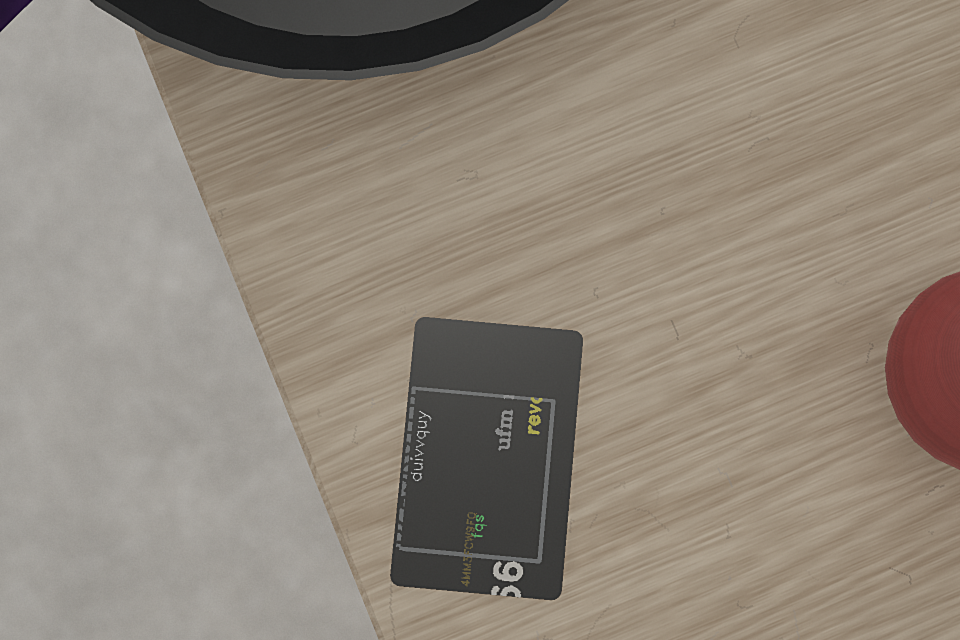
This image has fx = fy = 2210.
**Question:** What's the range from the camera to the card at (487, 458)?
[A] 1214 mm
[B] 698 mm
**Answer:** B

**Question:** Let me know whether the surface at (788, 582) is farther from the camera than 1700 mm.
[A] No
[B] Yes
**Answer:** A

**Question:** Figure out whether the surface at (199, 289) or the surface at (494, 420) is nearer the camera.
[A] the surface at (199, 289)
[B] the surface at (494, 420)
**Answer:** B

**Question:** How far is the surface at (542, 508) from where the picture was taken?
[A] 695 mm
[B] 443 mm
**Answer:** A

**Question:** I'd like the distance from the camera to the surface at (433, 451).
[A] 337 mm
[B] 698 mm
**Answer:** B

